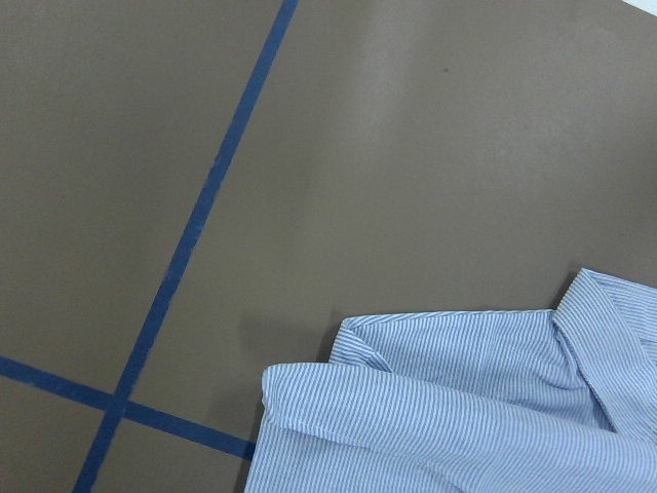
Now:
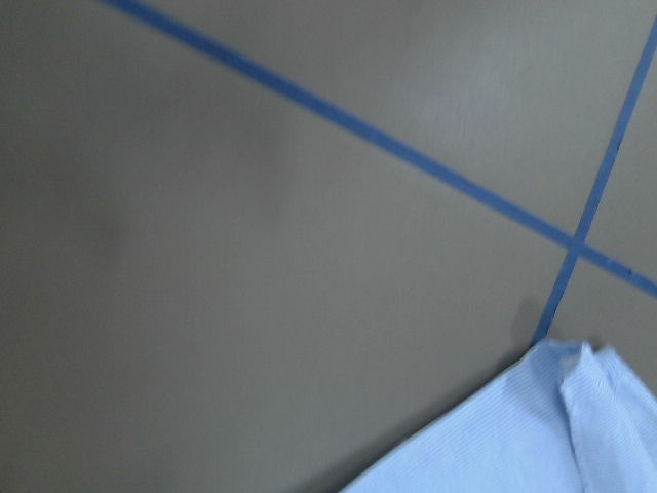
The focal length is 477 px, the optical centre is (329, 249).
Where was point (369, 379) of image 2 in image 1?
out of view
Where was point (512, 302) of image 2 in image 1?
out of view
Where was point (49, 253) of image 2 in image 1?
out of view
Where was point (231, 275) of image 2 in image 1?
out of view
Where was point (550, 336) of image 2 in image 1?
out of view
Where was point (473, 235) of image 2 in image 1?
out of view
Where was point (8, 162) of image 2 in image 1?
out of view
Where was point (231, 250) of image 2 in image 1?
out of view
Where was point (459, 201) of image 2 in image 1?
out of view
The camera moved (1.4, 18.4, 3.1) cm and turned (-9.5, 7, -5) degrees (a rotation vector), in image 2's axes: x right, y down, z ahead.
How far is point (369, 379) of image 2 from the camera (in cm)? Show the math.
In image 1: out of view, so can't triangulate
Estimated depth ≈ 29.4 cm
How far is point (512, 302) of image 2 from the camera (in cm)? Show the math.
In image 1: out of view, so can't triangulate
Estimated depth ≈ 31.9 cm
